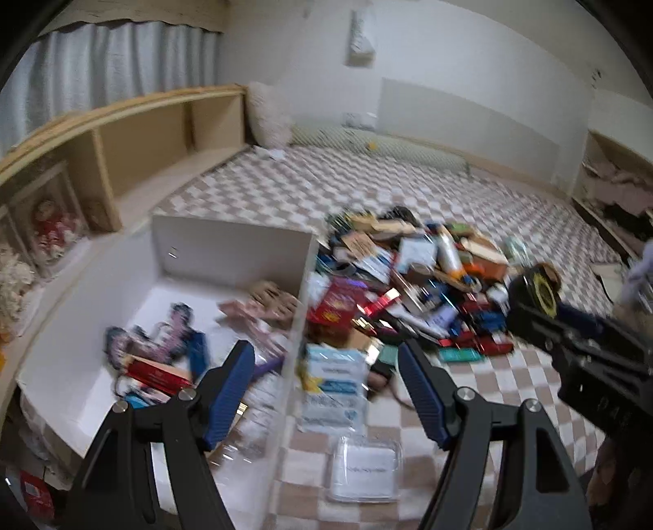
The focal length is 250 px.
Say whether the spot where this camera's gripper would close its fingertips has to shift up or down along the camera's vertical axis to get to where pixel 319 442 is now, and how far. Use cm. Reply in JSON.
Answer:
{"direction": "down", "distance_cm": 13.6}

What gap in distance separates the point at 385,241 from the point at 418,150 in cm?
83.1

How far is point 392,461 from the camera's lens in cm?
20.7

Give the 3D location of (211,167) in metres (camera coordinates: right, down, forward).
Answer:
(-0.395, -0.392, 0.755)

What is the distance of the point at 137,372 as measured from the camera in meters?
0.21

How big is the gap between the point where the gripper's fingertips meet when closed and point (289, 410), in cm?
16.6

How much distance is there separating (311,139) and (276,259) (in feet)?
3.19

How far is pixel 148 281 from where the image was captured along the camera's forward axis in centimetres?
33.5

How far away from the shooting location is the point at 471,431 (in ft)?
0.18

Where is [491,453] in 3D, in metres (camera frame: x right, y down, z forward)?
(0.204, 0.212, 0.196)

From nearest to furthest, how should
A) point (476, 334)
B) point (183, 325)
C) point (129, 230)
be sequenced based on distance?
point (183, 325), point (476, 334), point (129, 230)

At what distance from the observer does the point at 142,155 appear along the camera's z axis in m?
0.64

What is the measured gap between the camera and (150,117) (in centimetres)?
60.6

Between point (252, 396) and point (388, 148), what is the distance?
3.835ft

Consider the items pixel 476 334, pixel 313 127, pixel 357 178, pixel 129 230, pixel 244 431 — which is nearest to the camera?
pixel 244 431

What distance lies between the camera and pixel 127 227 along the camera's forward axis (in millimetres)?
442

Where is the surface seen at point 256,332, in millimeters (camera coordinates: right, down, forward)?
(-84, 66, 298)

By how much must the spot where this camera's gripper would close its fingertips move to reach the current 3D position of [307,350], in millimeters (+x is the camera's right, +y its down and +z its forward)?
(-18, 48, 151)

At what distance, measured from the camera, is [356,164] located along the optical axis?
3.060 ft

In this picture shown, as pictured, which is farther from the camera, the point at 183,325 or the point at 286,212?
the point at 286,212

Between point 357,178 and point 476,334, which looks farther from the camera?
point 357,178

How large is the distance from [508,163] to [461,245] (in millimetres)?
1109

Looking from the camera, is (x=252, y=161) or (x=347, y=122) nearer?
(x=252, y=161)

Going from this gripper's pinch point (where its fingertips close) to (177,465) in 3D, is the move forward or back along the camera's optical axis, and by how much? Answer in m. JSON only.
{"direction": "back", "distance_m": 0.085}

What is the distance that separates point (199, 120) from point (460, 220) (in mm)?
1112

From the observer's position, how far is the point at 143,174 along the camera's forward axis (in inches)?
26.72

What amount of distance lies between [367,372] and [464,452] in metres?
0.23
